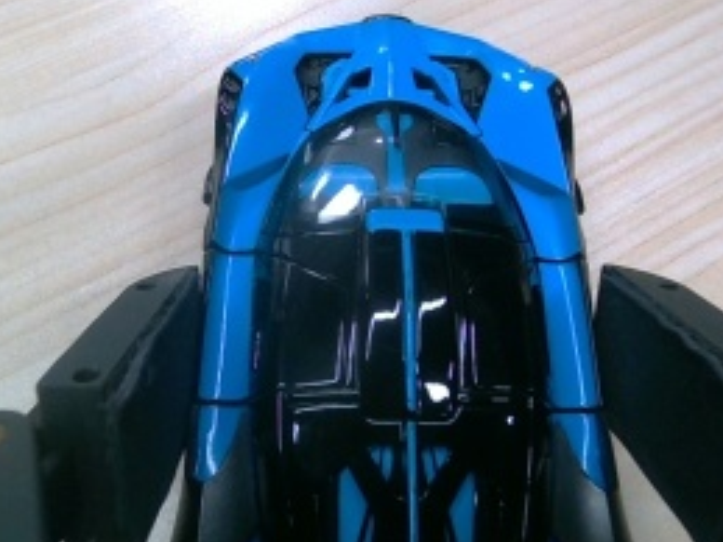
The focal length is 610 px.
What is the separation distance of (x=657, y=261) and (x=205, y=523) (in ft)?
0.348

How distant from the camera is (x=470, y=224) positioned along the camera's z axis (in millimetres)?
85

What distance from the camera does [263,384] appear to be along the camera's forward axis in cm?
7.7

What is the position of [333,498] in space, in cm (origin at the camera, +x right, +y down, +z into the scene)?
(-0.3, 2.6, 7.0)

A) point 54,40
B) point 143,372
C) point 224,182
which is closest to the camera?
point 143,372

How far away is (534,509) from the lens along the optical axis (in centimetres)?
7.2

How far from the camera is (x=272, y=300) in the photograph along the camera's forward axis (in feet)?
0.268

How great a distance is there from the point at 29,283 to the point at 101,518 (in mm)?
73

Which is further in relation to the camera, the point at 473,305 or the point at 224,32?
the point at 224,32

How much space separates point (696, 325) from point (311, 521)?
0.170ft

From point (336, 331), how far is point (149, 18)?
115 millimetres

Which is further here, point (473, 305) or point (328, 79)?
point (328, 79)

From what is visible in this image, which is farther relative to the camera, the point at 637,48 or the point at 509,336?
the point at 637,48

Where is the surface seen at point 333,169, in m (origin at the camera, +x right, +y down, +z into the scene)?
(-0.004, -0.015, 0.090)

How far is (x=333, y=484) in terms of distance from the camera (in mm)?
71

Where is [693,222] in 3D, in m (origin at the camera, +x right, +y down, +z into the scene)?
(0.073, -0.011, 0.135)

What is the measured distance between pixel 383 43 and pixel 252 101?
2.6 cm

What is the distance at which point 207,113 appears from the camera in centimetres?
14.0

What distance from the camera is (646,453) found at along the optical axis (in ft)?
0.267

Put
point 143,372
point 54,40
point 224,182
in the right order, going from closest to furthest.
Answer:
point 143,372 → point 224,182 → point 54,40

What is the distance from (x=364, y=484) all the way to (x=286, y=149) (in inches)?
2.03

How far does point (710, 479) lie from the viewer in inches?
2.72

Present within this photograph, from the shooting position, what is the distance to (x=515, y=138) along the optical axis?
0.098 m
